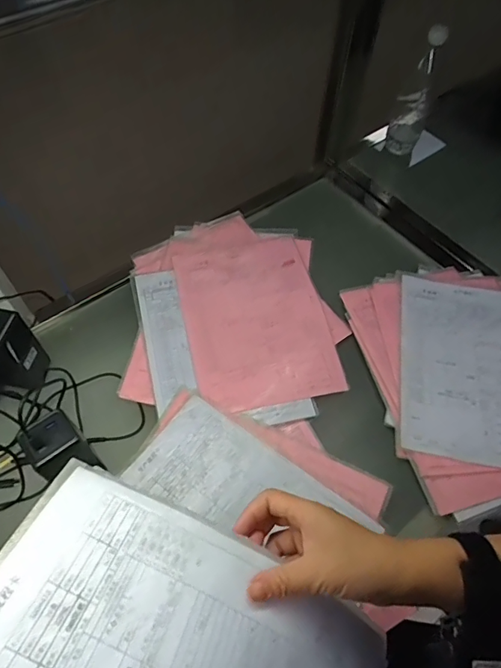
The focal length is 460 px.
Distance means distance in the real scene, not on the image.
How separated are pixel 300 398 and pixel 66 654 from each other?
438 millimetres

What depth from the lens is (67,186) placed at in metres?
1.03

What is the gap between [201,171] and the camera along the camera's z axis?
1.01 meters

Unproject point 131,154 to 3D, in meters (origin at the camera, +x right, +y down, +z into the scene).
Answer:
(-0.262, -0.394, 1.013)

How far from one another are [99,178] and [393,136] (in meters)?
0.64

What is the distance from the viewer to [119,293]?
2.379ft

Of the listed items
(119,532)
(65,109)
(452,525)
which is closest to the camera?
(119,532)

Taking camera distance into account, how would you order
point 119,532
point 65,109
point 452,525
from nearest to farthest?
point 119,532 → point 452,525 → point 65,109

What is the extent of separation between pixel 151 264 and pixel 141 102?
421 millimetres

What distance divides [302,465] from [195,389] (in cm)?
18.1

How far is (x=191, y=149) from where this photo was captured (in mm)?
988

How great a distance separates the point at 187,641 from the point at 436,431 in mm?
446

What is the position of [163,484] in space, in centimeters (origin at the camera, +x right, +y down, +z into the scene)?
(-11.0, 18.9, 58.0)

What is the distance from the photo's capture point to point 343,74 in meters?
0.75

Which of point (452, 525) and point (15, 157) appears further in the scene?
point (15, 157)

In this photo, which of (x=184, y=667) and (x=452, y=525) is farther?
(x=452, y=525)

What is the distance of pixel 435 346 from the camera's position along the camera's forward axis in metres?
0.71

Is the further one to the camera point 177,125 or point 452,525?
point 177,125

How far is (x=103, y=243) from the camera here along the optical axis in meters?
1.09

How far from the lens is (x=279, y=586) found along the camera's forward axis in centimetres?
33.4

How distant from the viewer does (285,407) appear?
2.135ft

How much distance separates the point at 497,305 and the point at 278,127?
19.97 inches

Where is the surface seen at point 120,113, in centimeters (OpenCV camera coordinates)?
(-27.5, -46.7, 97.7)
